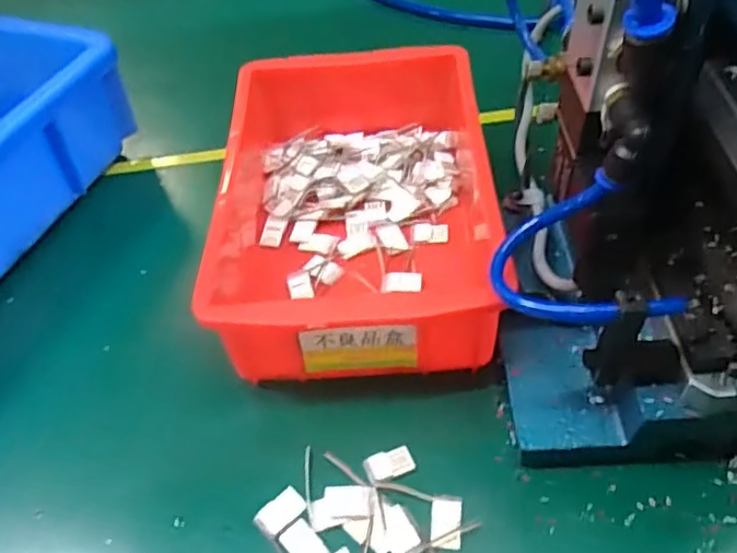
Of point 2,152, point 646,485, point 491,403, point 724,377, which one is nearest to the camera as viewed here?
point 724,377

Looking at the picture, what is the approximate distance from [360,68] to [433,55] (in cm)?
4.4

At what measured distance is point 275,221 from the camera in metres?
0.37

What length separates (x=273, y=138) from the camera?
41.6cm

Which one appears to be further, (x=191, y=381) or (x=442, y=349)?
(x=191, y=381)

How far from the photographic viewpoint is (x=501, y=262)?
0.26 m

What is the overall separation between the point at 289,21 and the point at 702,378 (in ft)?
1.47

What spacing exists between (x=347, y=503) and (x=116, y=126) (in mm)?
286

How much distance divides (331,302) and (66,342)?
0.16 m

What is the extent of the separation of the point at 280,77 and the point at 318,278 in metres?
0.13

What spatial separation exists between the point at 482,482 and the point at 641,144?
14.7 cm

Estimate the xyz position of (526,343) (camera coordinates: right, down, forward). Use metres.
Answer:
(0.071, 0.030, 0.296)

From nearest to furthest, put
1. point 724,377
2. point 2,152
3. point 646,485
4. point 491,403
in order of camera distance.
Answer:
point 724,377, point 646,485, point 491,403, point 2,152

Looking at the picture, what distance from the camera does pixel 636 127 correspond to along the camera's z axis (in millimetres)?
222

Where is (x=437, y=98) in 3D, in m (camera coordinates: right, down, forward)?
(0.042, -0.107, 0.396)

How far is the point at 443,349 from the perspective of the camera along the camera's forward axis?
294 mm

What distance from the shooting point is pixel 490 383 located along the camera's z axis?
12.08 inches

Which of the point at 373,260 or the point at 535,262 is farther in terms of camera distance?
the point at 373,260

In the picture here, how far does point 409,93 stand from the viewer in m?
0.40

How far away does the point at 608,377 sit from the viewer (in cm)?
25.6

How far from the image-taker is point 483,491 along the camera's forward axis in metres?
0.27

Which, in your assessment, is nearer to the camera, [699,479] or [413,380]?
[699,479]

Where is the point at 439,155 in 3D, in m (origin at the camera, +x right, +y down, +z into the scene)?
(0.042, -0.072, 0.394)
